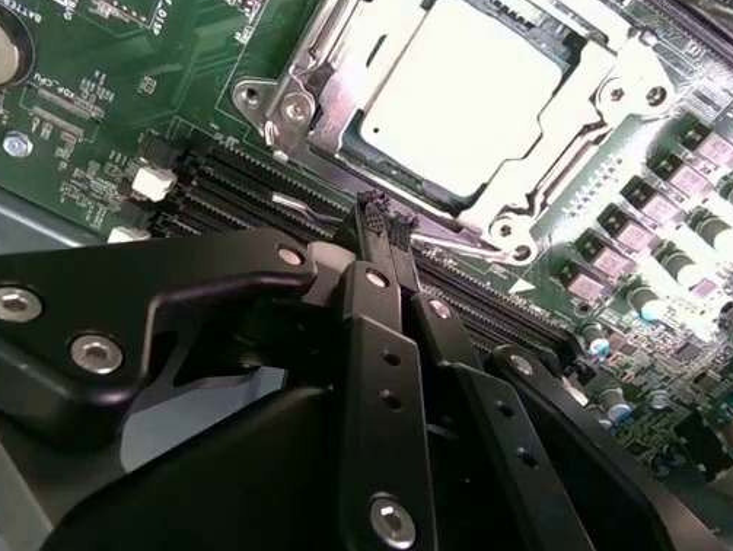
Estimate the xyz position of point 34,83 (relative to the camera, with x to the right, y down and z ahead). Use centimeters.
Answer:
(-9.1, -5.3, 15.1)

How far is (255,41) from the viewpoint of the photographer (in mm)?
148

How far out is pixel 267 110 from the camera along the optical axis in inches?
6.11

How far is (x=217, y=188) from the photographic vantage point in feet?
0.538

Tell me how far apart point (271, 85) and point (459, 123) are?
5.1cm

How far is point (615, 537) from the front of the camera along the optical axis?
94 mm

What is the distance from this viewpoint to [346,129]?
15.5 centimetres

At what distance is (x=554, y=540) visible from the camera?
73 mm

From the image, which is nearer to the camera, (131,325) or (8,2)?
(131,325)

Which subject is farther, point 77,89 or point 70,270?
point 77,89

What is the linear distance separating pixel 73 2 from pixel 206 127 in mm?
45

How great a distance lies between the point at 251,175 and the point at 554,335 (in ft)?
0.366

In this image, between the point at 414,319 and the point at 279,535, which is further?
the point at 414,319

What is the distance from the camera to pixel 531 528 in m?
0.073

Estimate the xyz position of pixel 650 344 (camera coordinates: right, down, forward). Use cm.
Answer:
(9.7, 2.4, 20.4)

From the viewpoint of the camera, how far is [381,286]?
0.124 meters

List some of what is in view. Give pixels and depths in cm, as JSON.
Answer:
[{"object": "cpu cover", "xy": [609, 88], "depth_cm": 15.1}, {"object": "thin metal lever rod", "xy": [462, 248], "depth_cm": 18.0}, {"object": "green motherboard", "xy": [143, 54], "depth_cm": 14.8}]

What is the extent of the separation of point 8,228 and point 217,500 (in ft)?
0.438
